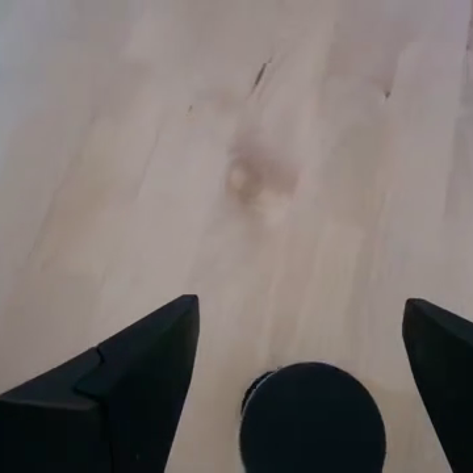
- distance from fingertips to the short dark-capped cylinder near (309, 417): 4.3 cm
